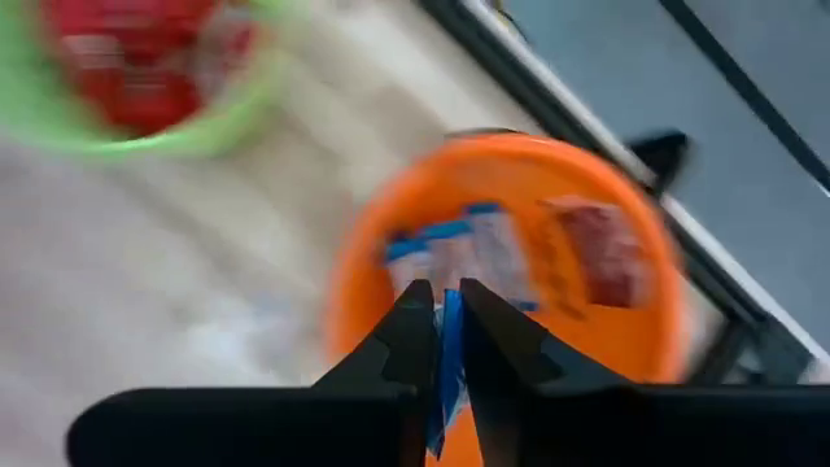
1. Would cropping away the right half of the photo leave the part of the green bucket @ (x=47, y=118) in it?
yes
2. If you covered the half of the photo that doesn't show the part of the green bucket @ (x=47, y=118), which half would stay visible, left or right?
left
